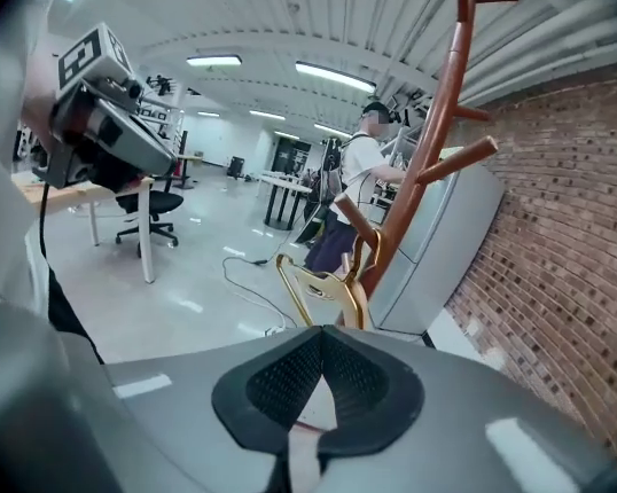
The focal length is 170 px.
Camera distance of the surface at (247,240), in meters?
around 2.197 m
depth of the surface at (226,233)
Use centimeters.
around 219.5 cm
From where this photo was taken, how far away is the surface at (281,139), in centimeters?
around 480.0 cm
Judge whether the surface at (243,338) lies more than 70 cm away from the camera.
yes
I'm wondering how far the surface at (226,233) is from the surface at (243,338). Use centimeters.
around 157.5 cm
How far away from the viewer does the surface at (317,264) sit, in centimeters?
around 141.4 cm
